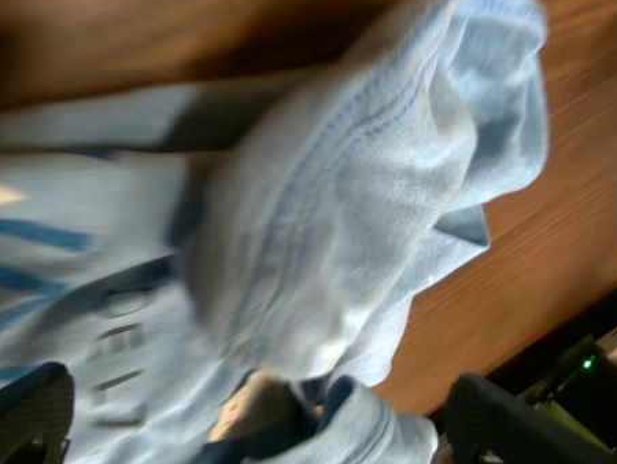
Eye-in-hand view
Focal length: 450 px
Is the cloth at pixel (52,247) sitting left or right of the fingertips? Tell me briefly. Confirmed: left.
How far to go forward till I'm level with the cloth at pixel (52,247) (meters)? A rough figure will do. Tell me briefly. Looks like 0.02 m.
